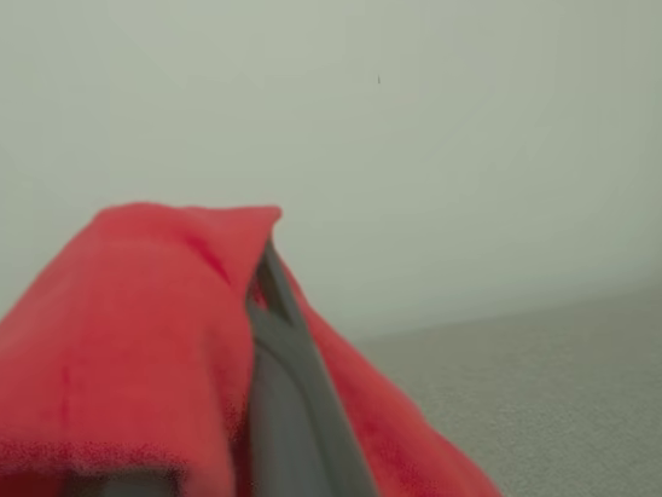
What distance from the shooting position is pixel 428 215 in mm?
866

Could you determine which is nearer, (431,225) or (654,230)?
(431,225)

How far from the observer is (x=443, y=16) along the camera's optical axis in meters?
0.77

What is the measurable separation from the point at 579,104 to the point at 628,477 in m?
0.56

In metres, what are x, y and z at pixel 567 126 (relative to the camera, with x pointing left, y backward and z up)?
(-0.307, -0.897, 0.163)

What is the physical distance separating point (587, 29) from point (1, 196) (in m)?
0.76

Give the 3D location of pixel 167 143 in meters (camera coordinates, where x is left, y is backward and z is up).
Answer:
(0.193, -0.695, 0.128)

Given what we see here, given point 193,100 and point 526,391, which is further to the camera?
point 193,100

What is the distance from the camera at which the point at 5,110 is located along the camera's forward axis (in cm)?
61.2

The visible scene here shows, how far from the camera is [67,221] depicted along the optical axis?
655 millimetres

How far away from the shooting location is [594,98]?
2.945 feet

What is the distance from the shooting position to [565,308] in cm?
75.4

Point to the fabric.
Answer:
(126,365)

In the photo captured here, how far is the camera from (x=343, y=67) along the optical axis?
747 millimetres

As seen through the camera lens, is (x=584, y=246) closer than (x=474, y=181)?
No

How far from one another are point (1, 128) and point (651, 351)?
0.71 meters

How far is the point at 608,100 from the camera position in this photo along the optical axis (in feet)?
2.98

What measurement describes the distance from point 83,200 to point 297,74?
0.30 meters
